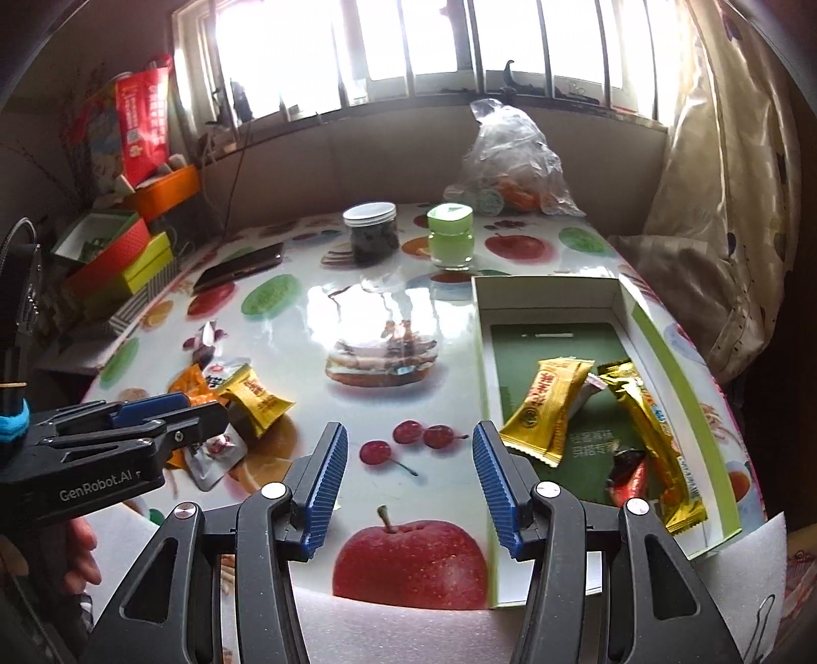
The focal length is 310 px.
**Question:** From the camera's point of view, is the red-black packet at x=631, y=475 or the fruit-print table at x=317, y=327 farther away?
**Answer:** the fruit-print table

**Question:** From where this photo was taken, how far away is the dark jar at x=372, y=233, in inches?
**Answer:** 15.2 in

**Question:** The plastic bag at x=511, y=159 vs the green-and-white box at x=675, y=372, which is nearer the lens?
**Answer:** the green-and-white box

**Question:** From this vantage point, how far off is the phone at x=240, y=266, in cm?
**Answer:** 44.0 cm

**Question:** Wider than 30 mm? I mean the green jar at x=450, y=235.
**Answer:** yes

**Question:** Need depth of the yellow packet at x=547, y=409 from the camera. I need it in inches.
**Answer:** 6.1 in

